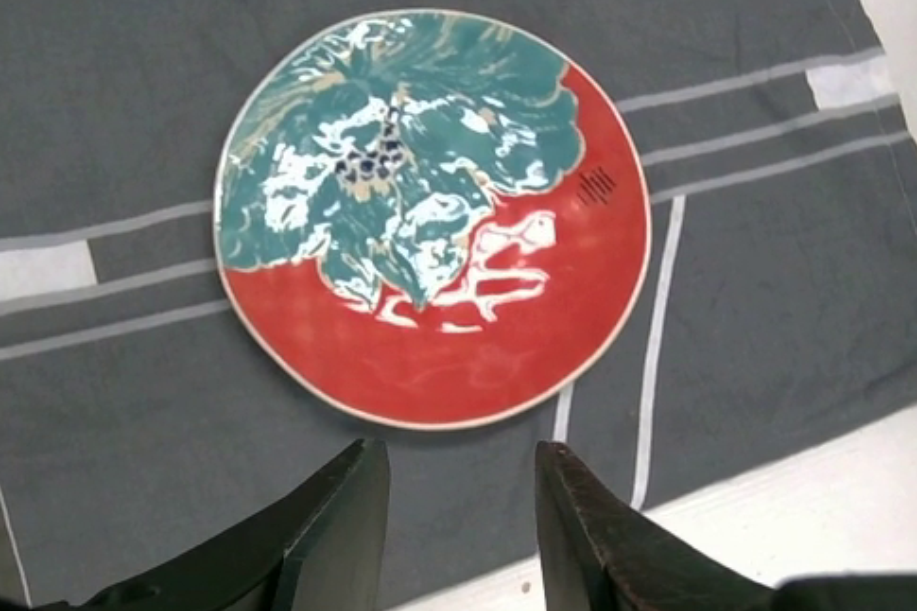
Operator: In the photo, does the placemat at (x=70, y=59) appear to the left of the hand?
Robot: yes
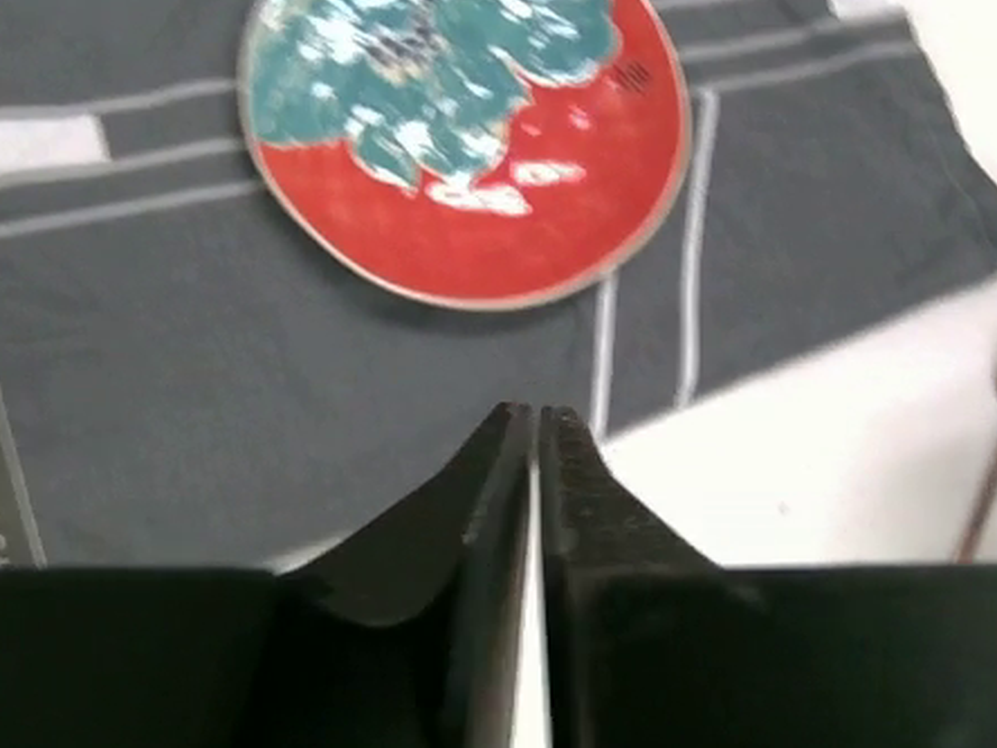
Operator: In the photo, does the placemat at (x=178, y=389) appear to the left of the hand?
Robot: yes
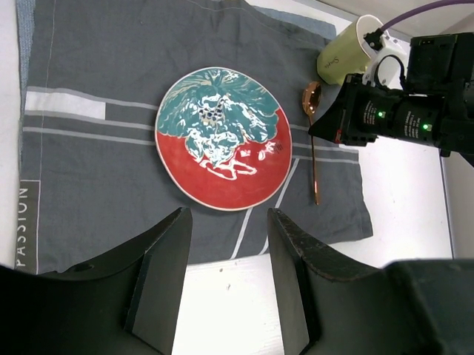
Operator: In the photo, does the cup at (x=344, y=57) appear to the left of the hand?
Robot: no
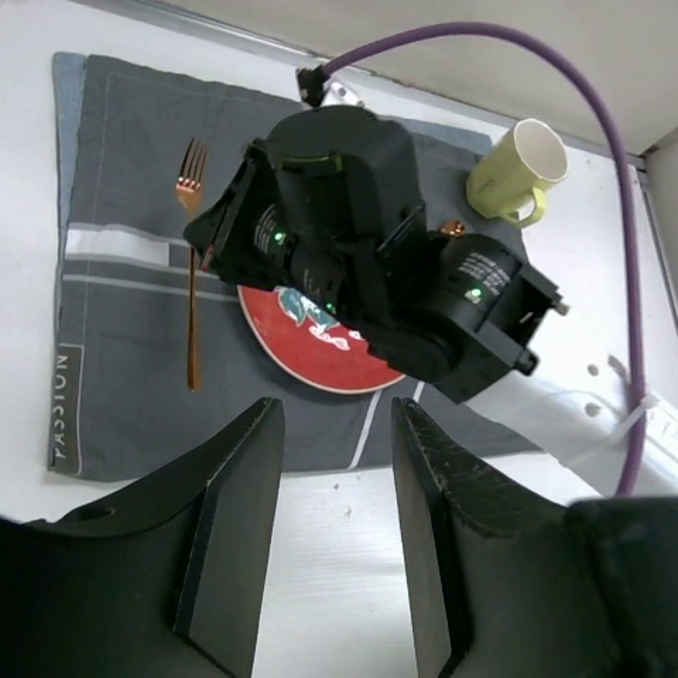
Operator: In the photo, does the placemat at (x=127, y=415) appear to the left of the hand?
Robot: yes
